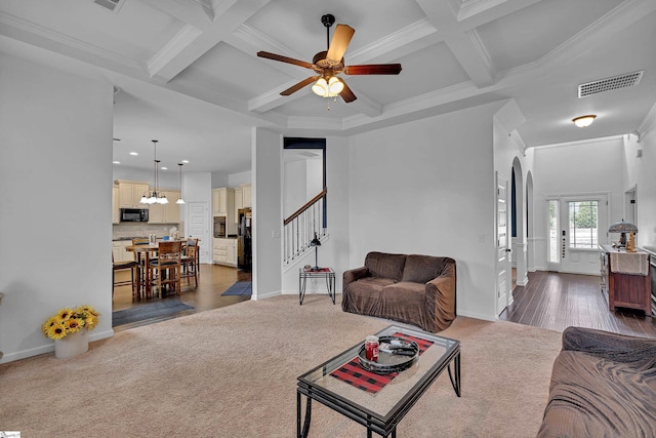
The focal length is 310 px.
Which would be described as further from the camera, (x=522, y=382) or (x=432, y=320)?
(x=432, y=320)

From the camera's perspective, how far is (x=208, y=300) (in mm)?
5203

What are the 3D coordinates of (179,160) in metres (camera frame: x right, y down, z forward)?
(-3.84, -1.51, 8.02)

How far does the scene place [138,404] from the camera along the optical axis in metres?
2.23

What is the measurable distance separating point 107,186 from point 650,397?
4741mm

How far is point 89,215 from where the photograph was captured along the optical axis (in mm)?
3400

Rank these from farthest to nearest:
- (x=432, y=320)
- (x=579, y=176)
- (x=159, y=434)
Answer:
1. (x=579, y=176)
2. (x=432, y=320)
3. (x=159, y=434)

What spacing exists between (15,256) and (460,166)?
5.20m

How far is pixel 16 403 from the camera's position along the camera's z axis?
7.33 feet

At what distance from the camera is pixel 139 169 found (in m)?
9.05

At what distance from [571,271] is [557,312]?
4.28m

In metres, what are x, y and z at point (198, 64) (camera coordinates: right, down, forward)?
(-1.45, -1.73, 3.45)

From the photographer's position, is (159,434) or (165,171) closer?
(159,434)

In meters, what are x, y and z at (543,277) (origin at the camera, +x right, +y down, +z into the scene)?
(5.05, 1.37, 7.24)

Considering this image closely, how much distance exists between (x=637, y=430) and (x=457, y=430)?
937 millimetres

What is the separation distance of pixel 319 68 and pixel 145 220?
26.6 ft

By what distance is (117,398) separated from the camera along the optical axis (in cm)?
231

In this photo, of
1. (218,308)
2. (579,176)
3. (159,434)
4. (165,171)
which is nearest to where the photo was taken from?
(159,434)

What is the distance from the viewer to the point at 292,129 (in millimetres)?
5301

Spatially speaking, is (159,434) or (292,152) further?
(292,152)

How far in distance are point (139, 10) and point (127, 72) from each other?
92 cm

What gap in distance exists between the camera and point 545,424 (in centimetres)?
138

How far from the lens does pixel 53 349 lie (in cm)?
313
